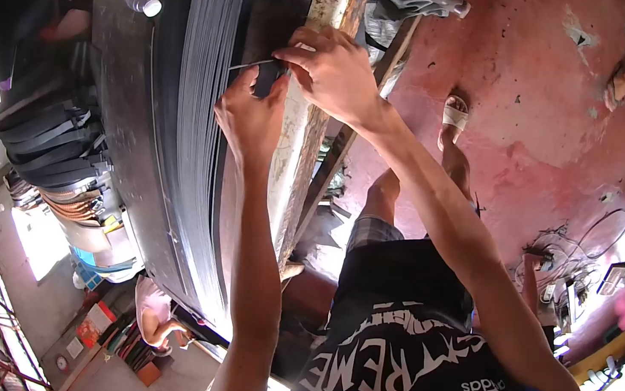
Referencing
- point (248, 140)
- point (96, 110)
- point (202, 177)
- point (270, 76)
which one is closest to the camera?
point (248, 140)

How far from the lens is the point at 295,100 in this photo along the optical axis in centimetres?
34.4

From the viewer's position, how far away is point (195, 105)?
0.388 meters

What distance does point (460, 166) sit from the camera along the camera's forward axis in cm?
66.7

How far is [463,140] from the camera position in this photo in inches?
39.13

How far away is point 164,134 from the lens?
1.601ft

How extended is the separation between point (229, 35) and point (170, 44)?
14.1 centimetres

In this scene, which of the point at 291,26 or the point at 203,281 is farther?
the point at 203,281

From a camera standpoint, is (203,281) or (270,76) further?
(203,281)

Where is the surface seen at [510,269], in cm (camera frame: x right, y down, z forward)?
(115.0, 43.5, 117.0)

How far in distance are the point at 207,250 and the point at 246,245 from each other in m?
0.409

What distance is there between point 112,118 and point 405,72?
3.555ft

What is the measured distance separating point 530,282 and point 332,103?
1.341 meters

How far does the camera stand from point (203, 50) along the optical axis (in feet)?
1.055

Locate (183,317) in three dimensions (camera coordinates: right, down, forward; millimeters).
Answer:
(-1192, 1116, 2023)

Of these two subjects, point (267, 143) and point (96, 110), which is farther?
point (96, 110)

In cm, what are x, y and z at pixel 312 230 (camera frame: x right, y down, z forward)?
(-0.1, 21.5, 159.1)

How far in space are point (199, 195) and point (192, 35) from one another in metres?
0.326

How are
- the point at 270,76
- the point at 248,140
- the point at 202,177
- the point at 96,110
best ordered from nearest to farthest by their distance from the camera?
the point at 248,140, the point at 270,76, the point at 202,177, the point at 96,110

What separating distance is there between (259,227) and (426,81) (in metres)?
0.961

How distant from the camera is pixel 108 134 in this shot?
65.4cm

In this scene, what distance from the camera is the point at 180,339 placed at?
2.088 m

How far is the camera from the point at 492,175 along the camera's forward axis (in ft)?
3.311
